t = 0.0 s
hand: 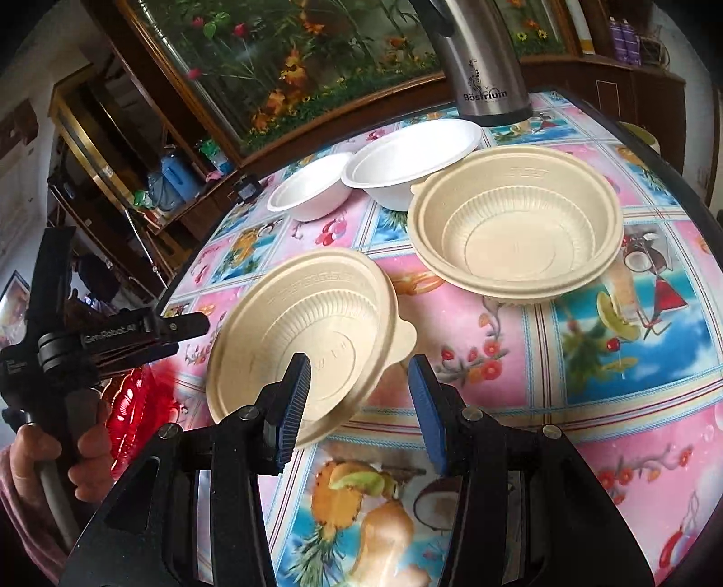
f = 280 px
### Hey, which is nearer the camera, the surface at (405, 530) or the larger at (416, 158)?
the surface at (405, 530)

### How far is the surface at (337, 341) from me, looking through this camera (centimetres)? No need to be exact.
around 21cm

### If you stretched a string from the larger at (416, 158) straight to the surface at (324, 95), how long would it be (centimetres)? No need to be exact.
around 111cm

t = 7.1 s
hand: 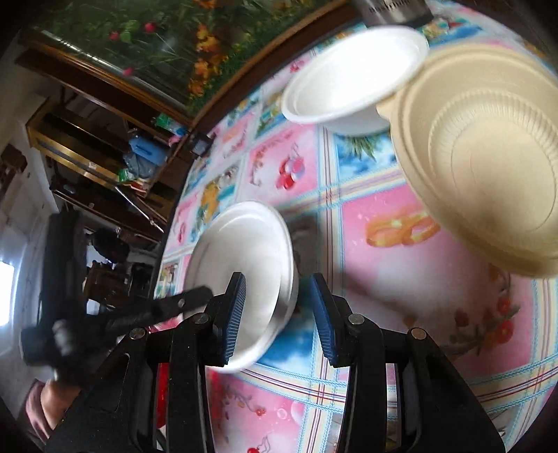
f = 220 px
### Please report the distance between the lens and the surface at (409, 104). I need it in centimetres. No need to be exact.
around 9cm

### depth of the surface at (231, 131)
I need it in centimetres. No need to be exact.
around 44cm

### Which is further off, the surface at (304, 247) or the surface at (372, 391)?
the surface at (304, 247)

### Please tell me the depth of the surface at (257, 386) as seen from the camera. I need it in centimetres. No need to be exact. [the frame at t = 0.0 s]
around 20cm

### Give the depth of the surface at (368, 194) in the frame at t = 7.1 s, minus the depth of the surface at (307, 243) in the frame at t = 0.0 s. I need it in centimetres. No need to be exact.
-18cm

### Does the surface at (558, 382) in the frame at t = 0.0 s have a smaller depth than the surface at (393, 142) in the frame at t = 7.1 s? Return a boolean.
false

